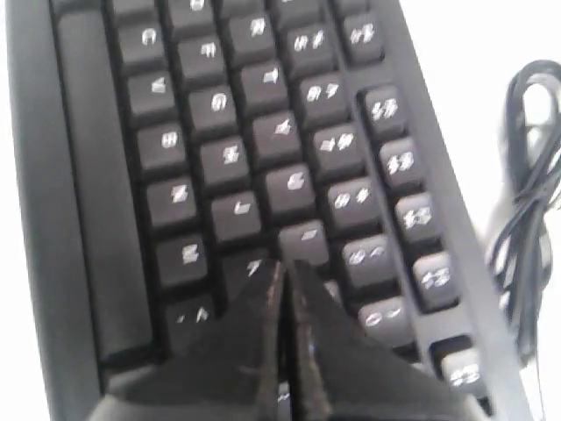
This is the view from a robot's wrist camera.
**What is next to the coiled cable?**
a black keyboard

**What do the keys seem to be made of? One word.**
plastic

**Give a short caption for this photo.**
Gripper over a black keyboard

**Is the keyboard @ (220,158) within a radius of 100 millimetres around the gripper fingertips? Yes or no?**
yes

